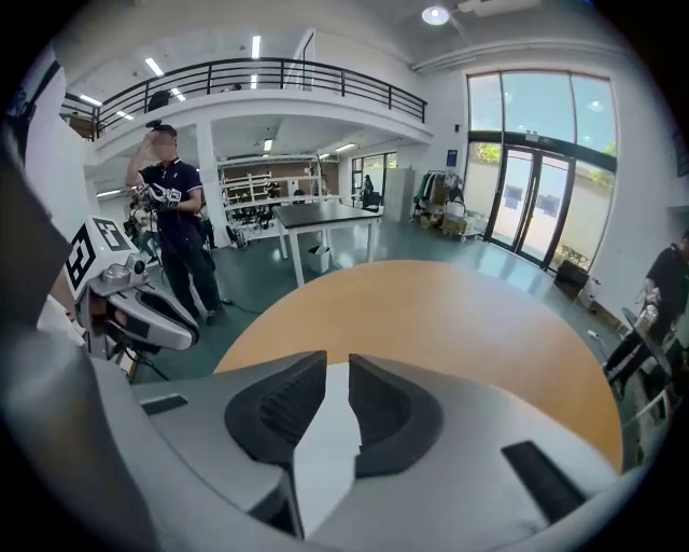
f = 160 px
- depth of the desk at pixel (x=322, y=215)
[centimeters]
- Approx. 131 centimetres
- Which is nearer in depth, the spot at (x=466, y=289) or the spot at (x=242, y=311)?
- The spot at (x=466, y=289)
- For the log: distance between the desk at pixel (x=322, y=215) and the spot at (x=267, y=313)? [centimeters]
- Approx. 111 centimetres
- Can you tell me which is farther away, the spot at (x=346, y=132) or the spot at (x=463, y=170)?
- The spot at (x=346, y=132)
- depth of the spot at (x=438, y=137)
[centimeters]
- Approx. 299 centimetres
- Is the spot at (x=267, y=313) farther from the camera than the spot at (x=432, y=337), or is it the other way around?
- The spot at (x=267, y=313)
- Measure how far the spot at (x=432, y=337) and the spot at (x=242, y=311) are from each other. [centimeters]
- Approx. 156 centimetres
